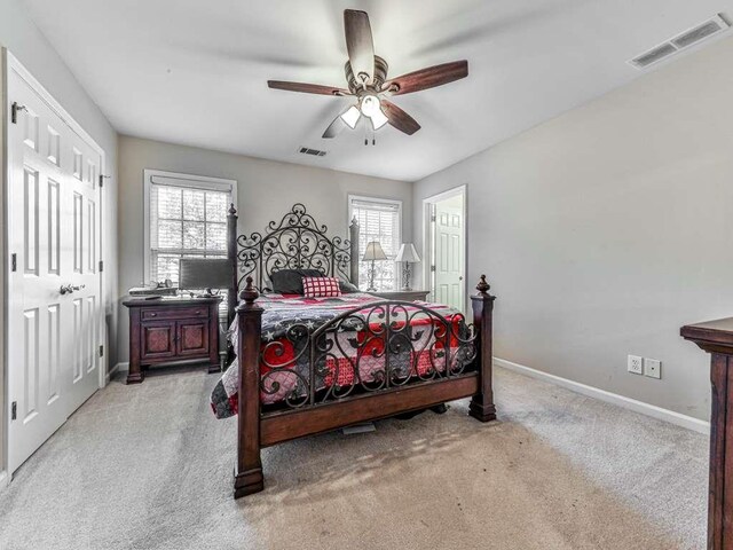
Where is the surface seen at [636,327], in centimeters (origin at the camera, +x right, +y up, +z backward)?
(212, -41, -254)

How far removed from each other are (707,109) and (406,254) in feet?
10.1

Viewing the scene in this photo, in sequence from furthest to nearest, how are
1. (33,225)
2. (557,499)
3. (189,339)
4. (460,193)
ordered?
(460,193)
(189,339)
(33,225)
(557,499)

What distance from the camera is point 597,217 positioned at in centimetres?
279

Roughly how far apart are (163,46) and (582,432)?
3.85m

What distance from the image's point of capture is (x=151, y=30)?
204cm

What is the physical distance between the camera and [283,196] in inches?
171

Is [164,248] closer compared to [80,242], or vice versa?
[80,242]

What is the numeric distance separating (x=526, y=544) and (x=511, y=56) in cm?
279

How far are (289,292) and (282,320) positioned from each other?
2.03m

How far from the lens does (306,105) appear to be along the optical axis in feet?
9.55

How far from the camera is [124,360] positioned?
3.53 metres

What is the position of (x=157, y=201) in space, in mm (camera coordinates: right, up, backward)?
(-2408, 851, -3711)

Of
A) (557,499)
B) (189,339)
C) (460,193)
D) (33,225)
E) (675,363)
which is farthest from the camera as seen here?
(460,193)

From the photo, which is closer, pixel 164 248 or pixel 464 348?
pixel 464 348

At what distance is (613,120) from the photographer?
267cm

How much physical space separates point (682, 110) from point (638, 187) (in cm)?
55

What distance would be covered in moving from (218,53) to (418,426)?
9.65 ft

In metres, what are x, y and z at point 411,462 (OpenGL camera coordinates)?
(0.26, -1.07, -1.83)

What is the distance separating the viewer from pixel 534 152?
131 inches

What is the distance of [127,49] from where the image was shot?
221 centimetres

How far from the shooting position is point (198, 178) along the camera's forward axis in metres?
3.85

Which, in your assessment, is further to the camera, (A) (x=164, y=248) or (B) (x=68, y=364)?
(A) (x=164, y=248)
